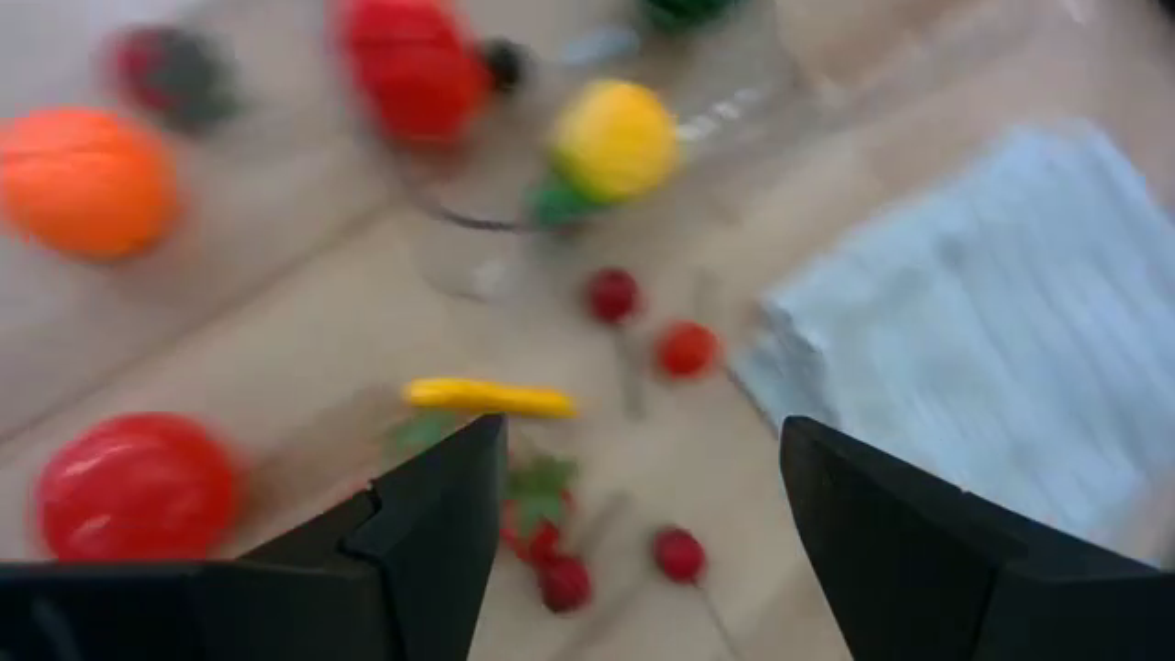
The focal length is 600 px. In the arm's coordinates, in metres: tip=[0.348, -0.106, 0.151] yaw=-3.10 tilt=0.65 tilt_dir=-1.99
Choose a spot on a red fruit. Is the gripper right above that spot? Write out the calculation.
Red fruit: pixel (138, 487)
Spot straight below the gripper: (505, 457)
Gap right in the image ≈ -0.118 m
Gap up in the image ≈ -0.010 m
Image right, in the arm's axes = (cos(yaw), sin(yaw)) = (cos(-3.10), sin(-3.10)) = (-0.999, -0.042)
Image up, in the arm's axes = (-sin(yaw), cos(yaw)) = (0.042, -0.999)
Move = gap right * image right + gap up * image up = -0.118 * (-0.999, -0.042) + (-0.010) * (0.042, -0.999) = (0.117, 0.015) m
New position = tip + move = (0.348, -0.106) + (0.117, 0.015) = (0.465, -0.091) m
Distance to move = sqrt(0.117^2 + 0.015^2) = 0.118 m
Lined up (within 0.02 m)? 0.118 >= 0.02, so no
